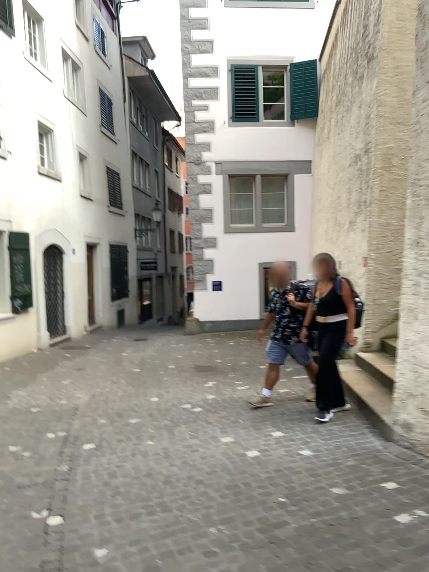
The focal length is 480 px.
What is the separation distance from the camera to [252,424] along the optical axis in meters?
4.77

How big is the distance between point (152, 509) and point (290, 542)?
1.06m

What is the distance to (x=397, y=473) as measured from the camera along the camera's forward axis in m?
3.27

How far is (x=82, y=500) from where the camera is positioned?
139 inches

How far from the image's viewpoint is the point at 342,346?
4.68 m

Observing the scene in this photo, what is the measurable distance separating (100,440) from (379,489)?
2934 mm

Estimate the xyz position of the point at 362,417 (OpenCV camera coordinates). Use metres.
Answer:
(1.39, 1.30, 4.48)

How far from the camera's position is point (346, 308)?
4.67 metres

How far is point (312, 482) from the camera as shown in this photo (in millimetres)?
3277

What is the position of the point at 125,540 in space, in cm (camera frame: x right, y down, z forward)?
(-54, 158, 289)

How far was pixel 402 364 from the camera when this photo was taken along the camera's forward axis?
3.87 meters

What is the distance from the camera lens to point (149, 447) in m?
4.54

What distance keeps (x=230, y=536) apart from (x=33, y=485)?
1.96m

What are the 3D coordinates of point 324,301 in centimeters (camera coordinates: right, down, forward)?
(110, 22, 474)

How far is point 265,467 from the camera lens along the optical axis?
3.66m
